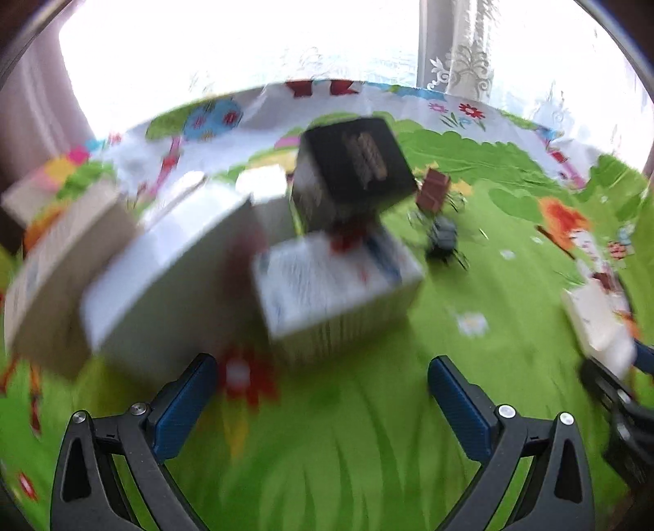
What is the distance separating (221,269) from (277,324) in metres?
0.036

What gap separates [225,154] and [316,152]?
0.832 ft

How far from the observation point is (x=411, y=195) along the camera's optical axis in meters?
0.094

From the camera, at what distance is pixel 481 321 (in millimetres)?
125

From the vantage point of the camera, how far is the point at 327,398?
4.34 inches

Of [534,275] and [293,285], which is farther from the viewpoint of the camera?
[534,275]

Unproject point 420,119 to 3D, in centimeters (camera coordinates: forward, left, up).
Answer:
(26.7, -13.1, 21.8)

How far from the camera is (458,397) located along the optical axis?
7.8cm

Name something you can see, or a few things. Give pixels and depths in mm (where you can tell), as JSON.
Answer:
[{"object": "larger white box", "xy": [171, 278], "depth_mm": 82}, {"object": "beige box", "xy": [61, 278]}, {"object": "small white printed box", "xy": [335, 290], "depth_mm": 97}, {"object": "black box", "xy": [351, 172], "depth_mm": 87}]

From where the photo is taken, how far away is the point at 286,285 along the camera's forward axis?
3.92 inches

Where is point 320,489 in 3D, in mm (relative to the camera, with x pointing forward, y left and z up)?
(84, 1, -92)

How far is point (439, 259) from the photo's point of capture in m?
0.153

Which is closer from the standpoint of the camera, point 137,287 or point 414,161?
point 137,287

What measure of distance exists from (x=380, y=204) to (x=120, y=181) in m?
0.368

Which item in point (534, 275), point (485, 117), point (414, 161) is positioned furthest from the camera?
point (485, 117)

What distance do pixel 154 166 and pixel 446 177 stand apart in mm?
367

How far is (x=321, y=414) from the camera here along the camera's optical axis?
0.346ft

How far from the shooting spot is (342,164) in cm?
8.7
